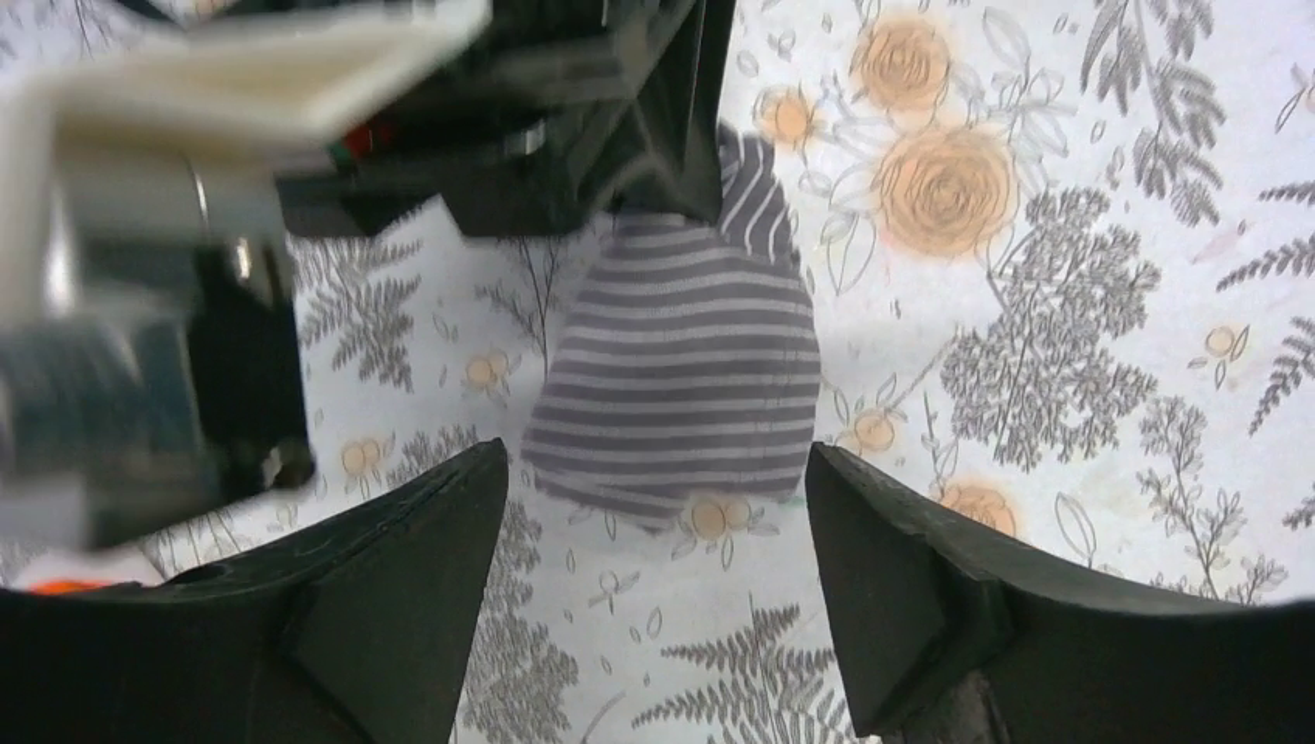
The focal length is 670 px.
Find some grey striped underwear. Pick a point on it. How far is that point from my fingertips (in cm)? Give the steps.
Where the fingertips would meet: pixel (650, 463), depth ≈ 14.9 cm
Grey striped underwear: pixel (673, 417), depth ≈ 19.7 cm
Ahead = object depth − fingertip depth = 19.7 − 14.9 = 4.8 cm
Right of the fingertips ≈ 0.6 cm
Down from the fingertips ≈ -0.7 cm
Straight-line distance = √(ahead² + right² + down²) = √(4.8² + 0.6² + (-0.7)²) = 4.9 cm
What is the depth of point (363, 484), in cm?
24.6
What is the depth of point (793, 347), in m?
0.207
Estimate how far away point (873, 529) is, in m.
0.103
